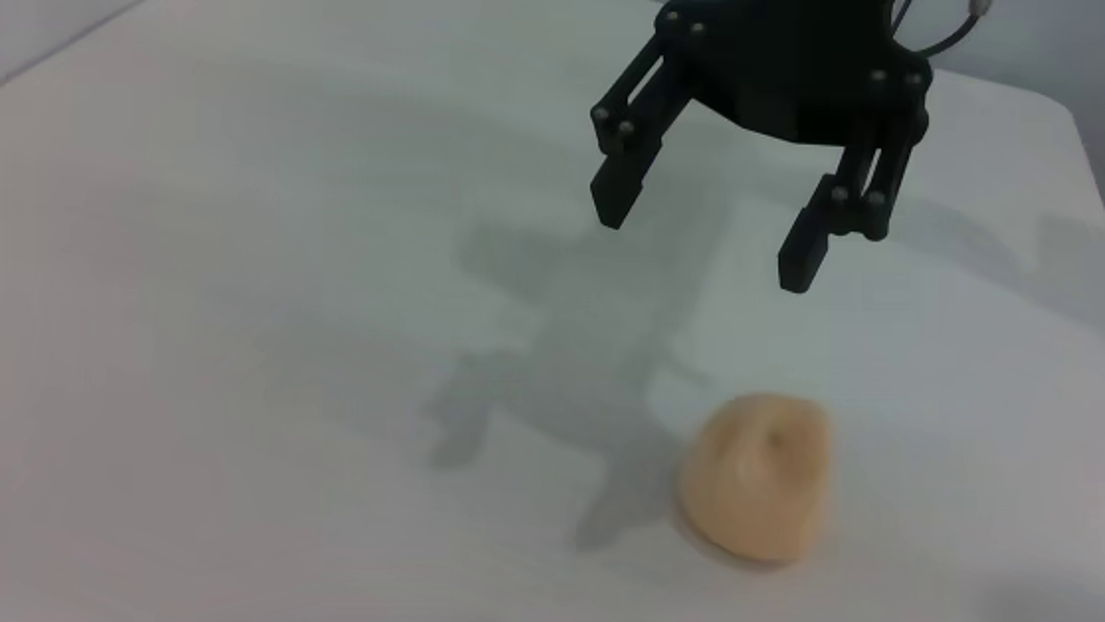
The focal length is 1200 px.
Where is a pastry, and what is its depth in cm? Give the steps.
Position in the image: (759, 476)
Edges: (741, 560), (765, 393)
Apparent span = √((765 - 741)² + (560 - 393)²) = 169 px
True span ≈ 5.9 cm
Depth = focal length · true span / apparent span = 1200 · 5.9 / 169 = 41.9 cm
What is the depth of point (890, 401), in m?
0.525
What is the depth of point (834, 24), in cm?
38.0
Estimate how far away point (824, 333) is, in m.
0.563
